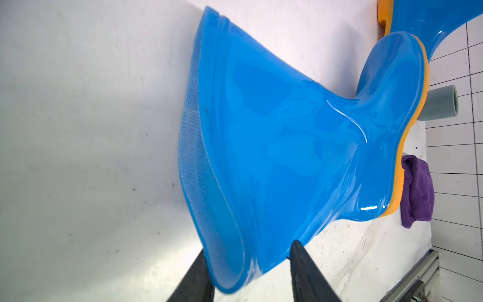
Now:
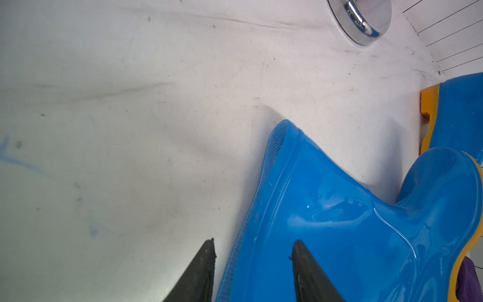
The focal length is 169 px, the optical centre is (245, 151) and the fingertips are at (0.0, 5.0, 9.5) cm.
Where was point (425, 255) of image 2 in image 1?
[373, 137]
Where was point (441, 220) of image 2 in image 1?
[389, 102]
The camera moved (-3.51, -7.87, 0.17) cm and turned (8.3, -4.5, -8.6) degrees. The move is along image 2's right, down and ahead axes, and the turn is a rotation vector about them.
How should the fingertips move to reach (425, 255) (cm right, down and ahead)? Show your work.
In image 1: (373, 137)
Lens distortion: small, but non-square pixels can throw off triangulation
Estimated depth ≈ 19.3 cm
Right of the camera ≈ 20.5 cm
Down from the camera ≈ 11.2 cm
Offset = (right, down, depth) − fingertips = (20.5, 11.2, 19.3) − (0.0, 5.0, 9.5) = (20.5, 6.2, 9.8) cm
Between the fingers? no
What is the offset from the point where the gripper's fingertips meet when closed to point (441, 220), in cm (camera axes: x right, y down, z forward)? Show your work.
In image 1: (389, 102)
Lens distortion: small, but non-square pixels can throw off triangulation
Estimated depth ≈ 19.7 cm
Right of the camera ≈ 22.9 cm
Down from the camera ≈ 7.6 cm
Offset = (right, down, depth) − fingertips = (22.9, 7.6, 19.7) − (0.0, 5.0, 9.5) = (22.9, 2.6, 10.2) cm
Between the fingers? no
